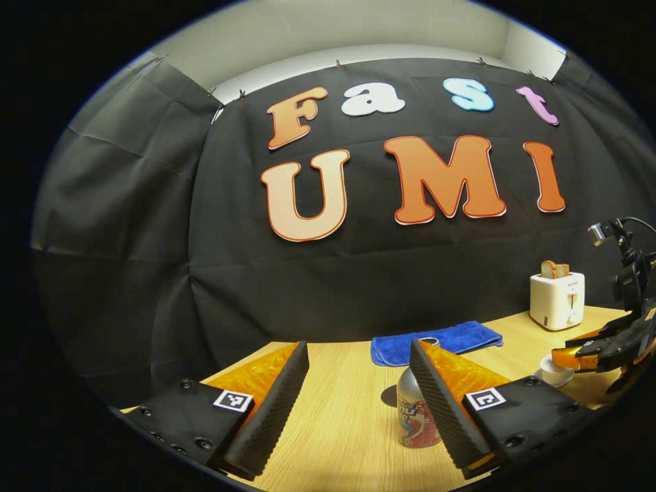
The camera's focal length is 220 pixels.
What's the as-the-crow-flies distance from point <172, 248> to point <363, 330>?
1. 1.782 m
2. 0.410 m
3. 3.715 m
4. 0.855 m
4.
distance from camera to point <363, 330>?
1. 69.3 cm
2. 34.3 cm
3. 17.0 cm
1.
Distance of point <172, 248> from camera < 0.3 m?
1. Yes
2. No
2.
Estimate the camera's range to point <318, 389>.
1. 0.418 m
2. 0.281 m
1.
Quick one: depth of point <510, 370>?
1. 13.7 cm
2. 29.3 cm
2.
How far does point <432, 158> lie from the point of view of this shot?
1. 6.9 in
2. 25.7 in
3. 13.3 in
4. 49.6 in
2.
